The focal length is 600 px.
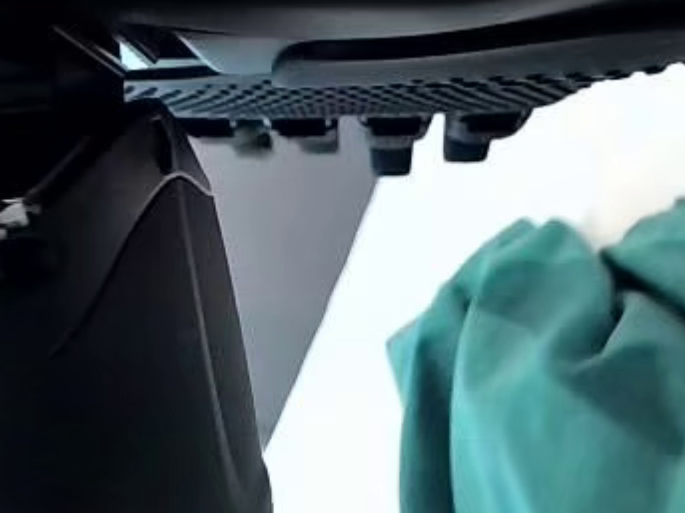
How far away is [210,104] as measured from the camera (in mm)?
84

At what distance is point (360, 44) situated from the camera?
0.217 feet

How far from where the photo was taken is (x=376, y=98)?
0.086m

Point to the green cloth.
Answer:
[634, 430]

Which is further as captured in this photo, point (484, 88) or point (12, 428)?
point (484, 88)

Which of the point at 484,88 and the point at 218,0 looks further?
the point at 484,88

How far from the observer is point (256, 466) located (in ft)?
0.279

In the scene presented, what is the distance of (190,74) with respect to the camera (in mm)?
73

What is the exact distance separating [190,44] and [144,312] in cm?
3.0

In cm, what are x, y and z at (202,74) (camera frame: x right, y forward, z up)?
(-1.8, 7.4, 2.3)

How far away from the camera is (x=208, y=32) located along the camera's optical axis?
0.061 m

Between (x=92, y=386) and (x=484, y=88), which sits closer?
(x=92, y=386)

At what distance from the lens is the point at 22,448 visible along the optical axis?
0.055 metres

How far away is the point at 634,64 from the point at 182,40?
53 millimetres

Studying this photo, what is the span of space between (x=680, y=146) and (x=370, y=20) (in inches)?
7.48

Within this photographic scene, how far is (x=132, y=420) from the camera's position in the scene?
6.3cm

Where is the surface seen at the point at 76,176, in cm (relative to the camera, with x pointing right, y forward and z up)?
(-2.5, 5.5, 0.7)

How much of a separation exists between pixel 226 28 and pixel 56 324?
0.106 ft
